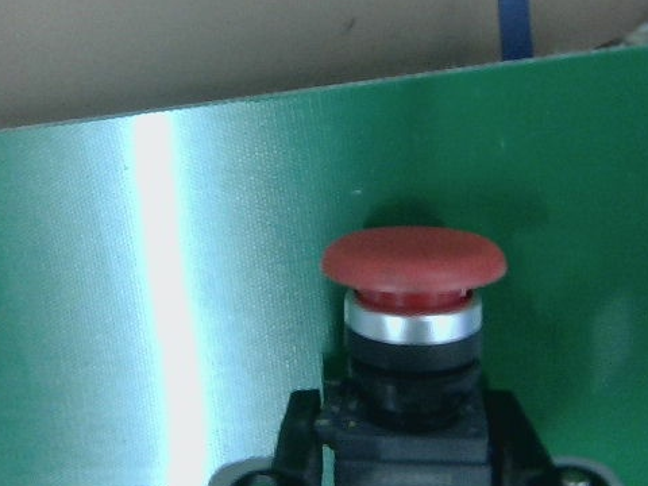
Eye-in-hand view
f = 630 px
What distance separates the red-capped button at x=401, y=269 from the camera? 12.9 centimetres
